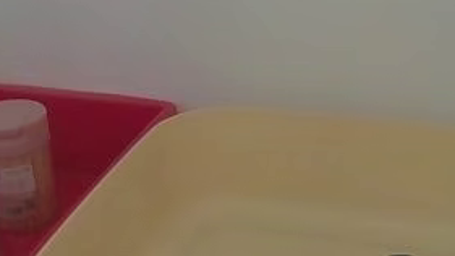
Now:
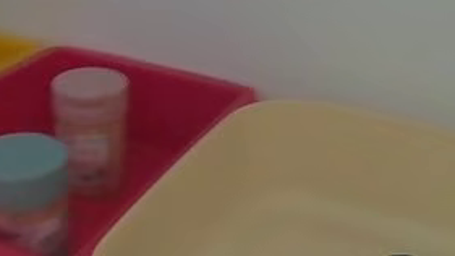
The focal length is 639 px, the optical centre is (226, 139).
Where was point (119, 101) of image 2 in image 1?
[39, 129]
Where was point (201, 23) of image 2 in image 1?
[114, 44]
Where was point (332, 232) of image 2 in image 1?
[266, 232]
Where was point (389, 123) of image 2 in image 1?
[306, 121]
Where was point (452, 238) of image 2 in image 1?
[380, 223]
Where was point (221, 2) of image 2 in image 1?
[131, 22]
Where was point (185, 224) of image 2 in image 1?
[118, 242]
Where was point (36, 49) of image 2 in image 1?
out of view
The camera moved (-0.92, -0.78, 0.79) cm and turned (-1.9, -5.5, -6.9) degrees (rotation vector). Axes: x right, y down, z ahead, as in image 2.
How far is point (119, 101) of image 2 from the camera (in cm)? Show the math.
Same point in image 1: (39, 129)
Lens distortion: small
With the camera's turn undone = (39, 129) rotated by (1.9, 5.5, 6.9) degrees = (107, 90)
Disparity in x = 107 - 119 = -12 px
Pixels from centre = 107 - 226 = -119 px
Depth = (focal length × move right - pixels from centre × move ahead) / disparity = (639 × (-0.92) - (-119) × 0.79) / (-12) = (-587.88 - (-94.01)) / (-12) = -493.87 / (-12) = 41.2 cm
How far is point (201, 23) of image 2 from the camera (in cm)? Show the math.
Same point in image 1: (114, 44)
Lens distortion: small
With the camera's turn undone = (114, 44) rotated by (1.9, 5.5, 6.9) degrees = (189, 14)
Disparity in x = 189 - 201 = -12 px
Pixels from centre = 189 - 226 = -37 px
Depth = (focal length × move right - pixels from centre × move ahead) / disparity = (639 × (-0.92) - (-37) × 0.79) / (-12) = (-587.88 - (-29.23)) / (-12) = -558.65 / (-12) = 46.6 cm
